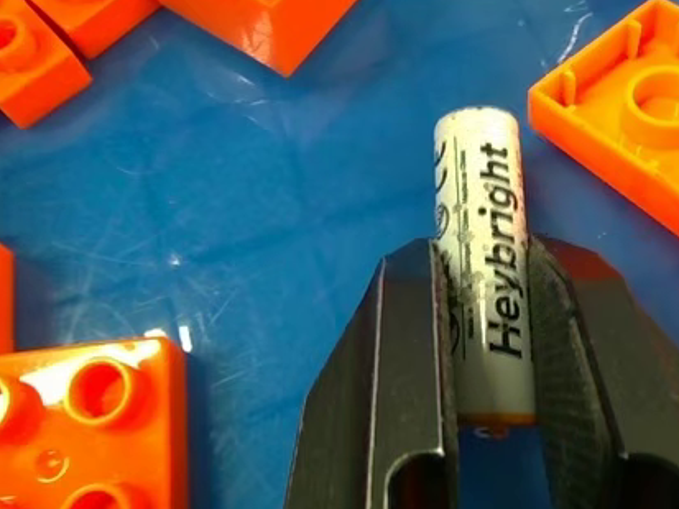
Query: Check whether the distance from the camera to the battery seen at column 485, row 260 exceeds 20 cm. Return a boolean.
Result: false
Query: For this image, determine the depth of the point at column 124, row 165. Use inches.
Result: 4.6 in
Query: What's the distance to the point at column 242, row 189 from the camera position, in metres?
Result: 0.114 m
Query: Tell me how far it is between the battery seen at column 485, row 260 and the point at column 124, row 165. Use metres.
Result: 0.066 m
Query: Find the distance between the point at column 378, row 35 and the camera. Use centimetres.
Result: 12.5 cm
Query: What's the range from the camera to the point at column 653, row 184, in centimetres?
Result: 9.8 cm
